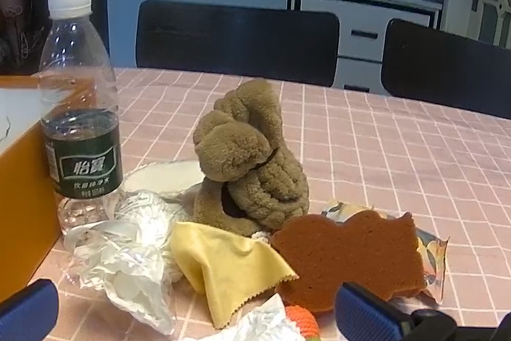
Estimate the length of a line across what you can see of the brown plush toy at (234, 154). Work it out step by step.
Actual size ~ 11.0 cm
Edges: (216, 102), (261, 229)
Size in the image = sqrt((261 - 216)**2 + (229 - 102)**2) = 135 px
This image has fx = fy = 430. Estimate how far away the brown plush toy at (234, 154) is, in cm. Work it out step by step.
Depth = focal length * actual size / size in the image = 430 * 11.0 / 135 = 35.0 cm
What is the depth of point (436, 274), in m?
0.330
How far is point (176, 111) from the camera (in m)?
0.651
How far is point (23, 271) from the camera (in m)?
0.338
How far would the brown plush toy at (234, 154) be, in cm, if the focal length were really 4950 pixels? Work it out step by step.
Depth = focal length * actual size / size in the image = 4950 * 11.0 / 135 = 403.3 cm
